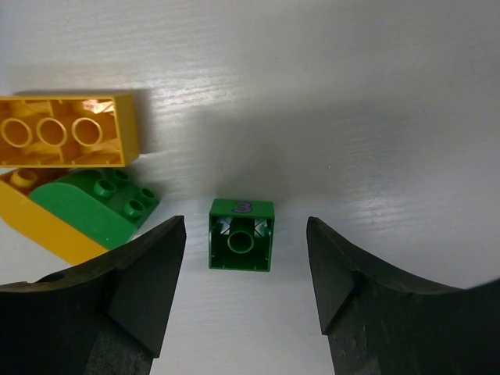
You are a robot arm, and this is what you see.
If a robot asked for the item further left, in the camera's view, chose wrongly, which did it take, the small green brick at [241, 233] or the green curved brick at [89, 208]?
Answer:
The small green brick
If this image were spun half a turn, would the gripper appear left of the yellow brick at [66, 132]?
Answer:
Yes
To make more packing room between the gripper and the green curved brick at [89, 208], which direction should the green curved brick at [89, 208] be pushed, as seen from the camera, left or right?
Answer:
Left
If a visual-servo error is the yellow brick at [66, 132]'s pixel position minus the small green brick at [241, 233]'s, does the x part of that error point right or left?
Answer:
Left
